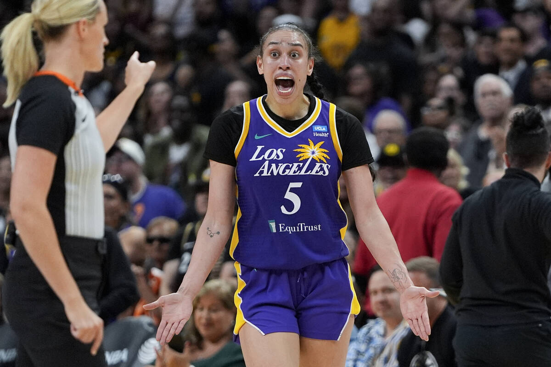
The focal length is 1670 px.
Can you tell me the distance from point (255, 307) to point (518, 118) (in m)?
2.49

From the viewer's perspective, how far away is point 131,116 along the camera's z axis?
25.3 metres

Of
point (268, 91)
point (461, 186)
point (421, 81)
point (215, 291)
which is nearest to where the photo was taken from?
point (268, 91)

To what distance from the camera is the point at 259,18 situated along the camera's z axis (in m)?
24.4

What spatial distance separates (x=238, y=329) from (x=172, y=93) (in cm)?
1494

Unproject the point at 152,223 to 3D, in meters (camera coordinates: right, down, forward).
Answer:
(-1.22, 0.40, 16.62)

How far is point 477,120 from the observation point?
19281 mm

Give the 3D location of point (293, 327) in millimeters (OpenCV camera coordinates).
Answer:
(83, 657, 7605)

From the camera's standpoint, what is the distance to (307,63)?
8.23 meters

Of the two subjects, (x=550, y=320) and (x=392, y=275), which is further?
(x=550, y=320)

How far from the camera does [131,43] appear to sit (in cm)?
2678

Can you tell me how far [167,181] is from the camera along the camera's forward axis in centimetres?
2100

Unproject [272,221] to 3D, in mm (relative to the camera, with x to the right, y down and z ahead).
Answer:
(-12, 178, 7742)

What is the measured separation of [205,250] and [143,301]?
6984 millimetres

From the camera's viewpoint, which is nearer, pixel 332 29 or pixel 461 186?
pixel 461 186

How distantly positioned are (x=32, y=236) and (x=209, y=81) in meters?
16.4

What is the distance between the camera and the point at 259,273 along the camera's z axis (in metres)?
7.85

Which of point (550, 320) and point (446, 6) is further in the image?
point (446, 6)

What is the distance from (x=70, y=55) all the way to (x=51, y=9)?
0.73 feet

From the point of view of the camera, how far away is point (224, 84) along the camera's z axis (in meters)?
22.4

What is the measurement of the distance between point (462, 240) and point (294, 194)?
2.10m

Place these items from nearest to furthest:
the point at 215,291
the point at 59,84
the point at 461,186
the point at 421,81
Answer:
the point at 59,84
the point at 215,291
the point at 461,186
the point at 421,81

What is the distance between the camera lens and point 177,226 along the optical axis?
55.1ft
